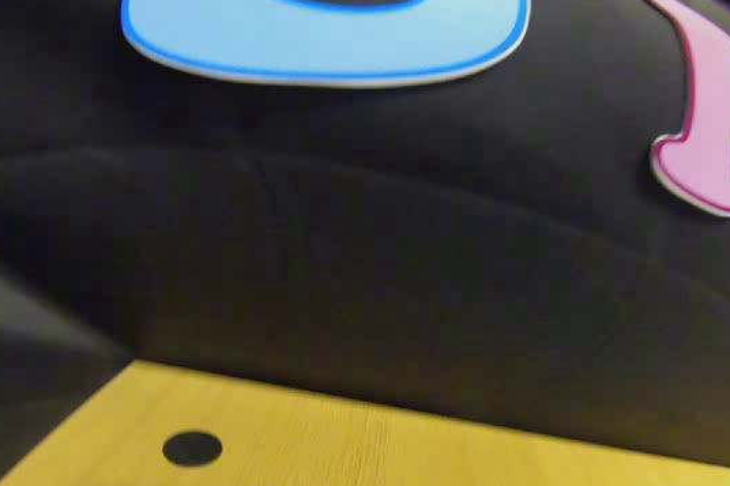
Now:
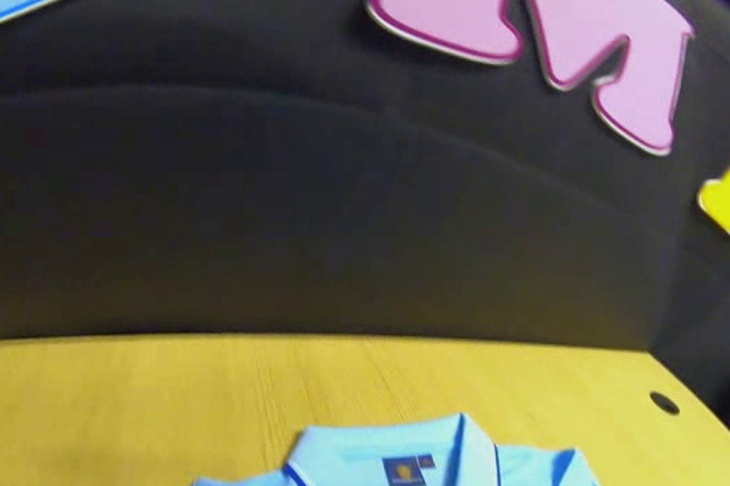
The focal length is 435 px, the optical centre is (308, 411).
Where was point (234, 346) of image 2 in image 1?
[479, 431]
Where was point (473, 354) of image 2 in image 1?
[659, 465]
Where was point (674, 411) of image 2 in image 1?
out of view
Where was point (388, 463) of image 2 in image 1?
out of view
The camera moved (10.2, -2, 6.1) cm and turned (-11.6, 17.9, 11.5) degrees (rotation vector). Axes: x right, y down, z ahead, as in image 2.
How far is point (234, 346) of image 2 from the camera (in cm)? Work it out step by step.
In image 1: (479, 431)
Lens distortion: too large to triangulate
Estimated depth ≈ 40.7 cm
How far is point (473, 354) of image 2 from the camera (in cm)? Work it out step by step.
In image 1: (659, 465)
Lens distortion: too large to triangulate
Estimated depth ≈ 46.0 cm
